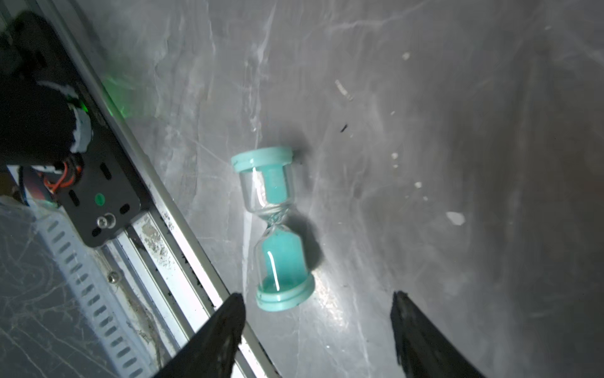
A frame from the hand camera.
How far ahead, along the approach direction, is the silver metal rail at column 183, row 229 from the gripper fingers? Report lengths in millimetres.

90 millimetres

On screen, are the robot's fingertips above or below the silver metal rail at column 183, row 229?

Below

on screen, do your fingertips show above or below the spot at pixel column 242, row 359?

Above

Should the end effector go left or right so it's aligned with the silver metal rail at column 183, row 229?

Left

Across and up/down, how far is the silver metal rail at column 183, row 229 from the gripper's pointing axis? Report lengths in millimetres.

Left by 117 millimetres, down by 31 millimetres

